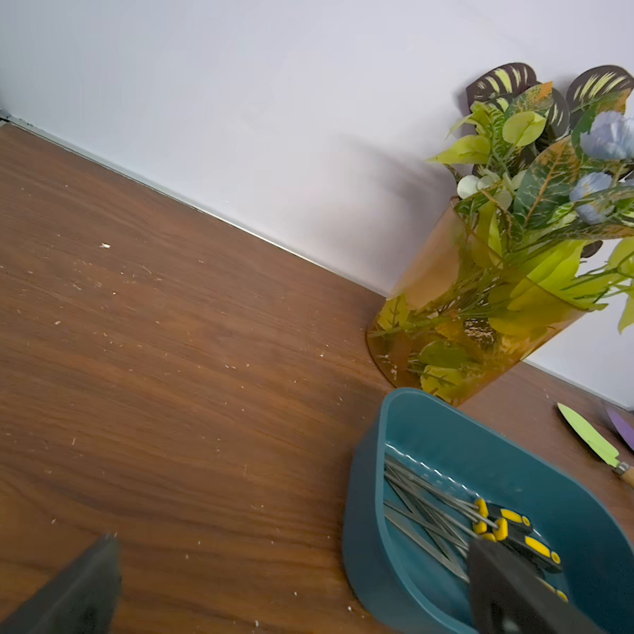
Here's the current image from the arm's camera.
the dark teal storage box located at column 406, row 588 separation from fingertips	12.9 cm
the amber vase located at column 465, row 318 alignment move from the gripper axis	17.6 cm right; 5.1 cm down
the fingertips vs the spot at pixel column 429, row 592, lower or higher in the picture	higher
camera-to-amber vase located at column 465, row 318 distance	35.3 cm
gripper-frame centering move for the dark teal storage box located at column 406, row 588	6.1 cm right; 10.2 cm down
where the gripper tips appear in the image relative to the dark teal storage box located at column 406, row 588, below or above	above
